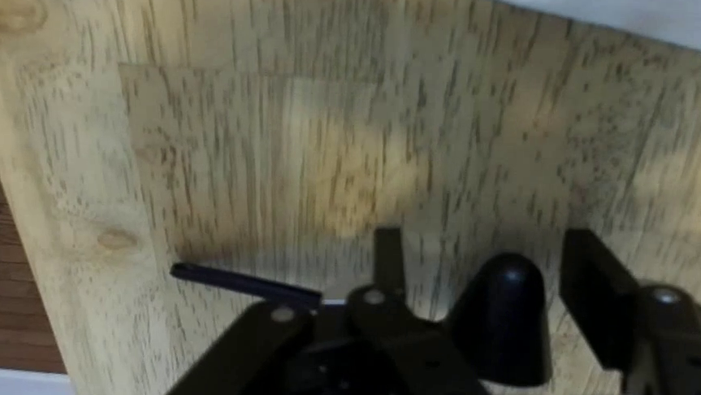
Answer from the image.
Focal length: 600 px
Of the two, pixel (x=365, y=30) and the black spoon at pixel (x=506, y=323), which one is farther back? black spoon at pixel (x=506, y=323)
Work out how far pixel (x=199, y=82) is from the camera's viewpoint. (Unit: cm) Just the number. 14.6
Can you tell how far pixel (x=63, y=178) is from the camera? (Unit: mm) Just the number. 165
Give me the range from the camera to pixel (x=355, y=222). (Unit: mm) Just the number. 167
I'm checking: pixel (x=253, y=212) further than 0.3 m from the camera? No
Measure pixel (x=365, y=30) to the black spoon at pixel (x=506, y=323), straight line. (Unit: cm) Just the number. 8.4
